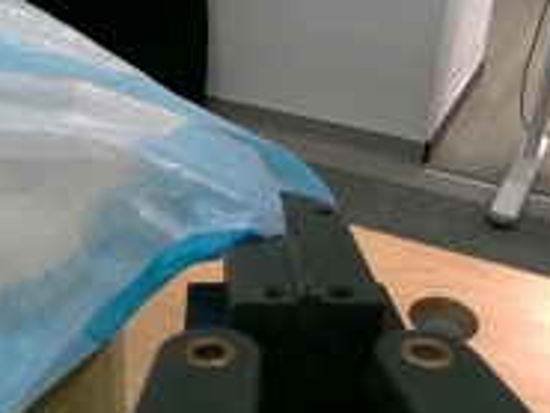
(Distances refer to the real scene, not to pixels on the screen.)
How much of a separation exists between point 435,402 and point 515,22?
3.281m

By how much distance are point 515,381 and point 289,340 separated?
0.398 metres

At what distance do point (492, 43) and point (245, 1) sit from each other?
132.9cm

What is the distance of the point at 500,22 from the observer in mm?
3042

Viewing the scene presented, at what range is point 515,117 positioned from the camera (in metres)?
2.197

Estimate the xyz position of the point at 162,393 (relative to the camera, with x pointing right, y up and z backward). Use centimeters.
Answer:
(-1.1, -1.8, -6.3)

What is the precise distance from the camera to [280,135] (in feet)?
6.728

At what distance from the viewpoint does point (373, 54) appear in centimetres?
183.8

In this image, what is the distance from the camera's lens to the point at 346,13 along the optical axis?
1.810 meters

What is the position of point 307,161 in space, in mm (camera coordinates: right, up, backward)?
(93, 133, -1943)

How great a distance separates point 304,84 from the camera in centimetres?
197.5

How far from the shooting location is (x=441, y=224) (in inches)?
66.53

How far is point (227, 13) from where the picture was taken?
6.440 ft

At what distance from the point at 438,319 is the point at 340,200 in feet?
4.235

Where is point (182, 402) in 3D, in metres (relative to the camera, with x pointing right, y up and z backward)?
(-0.009, -0.019, -0.062)

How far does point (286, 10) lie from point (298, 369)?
189.1cm

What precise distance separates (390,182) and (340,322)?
1.804 meters

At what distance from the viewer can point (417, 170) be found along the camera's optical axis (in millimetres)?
1898
